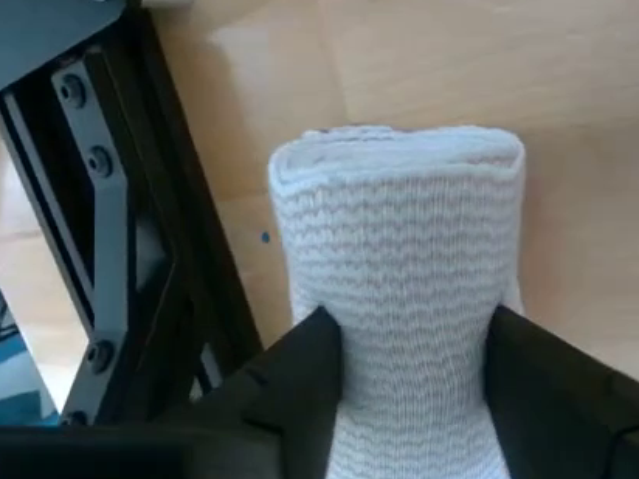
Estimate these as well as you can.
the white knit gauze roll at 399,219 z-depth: 0.09 meters
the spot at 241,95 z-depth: 0.14 meters
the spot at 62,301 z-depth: 0.24 meters
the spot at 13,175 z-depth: 0.22 meters
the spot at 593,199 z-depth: 0.10 meters
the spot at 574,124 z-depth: 0.10 meters
